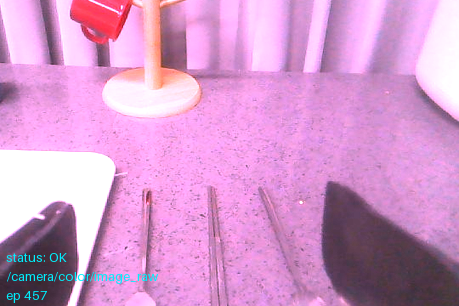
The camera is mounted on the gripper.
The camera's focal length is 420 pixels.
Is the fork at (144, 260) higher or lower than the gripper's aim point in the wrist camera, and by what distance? 18 centimetres down
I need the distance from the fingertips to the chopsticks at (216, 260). 28 centimetres
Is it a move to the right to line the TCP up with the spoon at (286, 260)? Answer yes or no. yes
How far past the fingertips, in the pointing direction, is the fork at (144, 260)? 20 centimetres
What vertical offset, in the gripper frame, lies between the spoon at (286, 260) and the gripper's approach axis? 18 centimetres down
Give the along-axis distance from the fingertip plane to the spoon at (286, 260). 21 centimetres
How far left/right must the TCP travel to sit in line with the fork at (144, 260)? 5 centimetres left
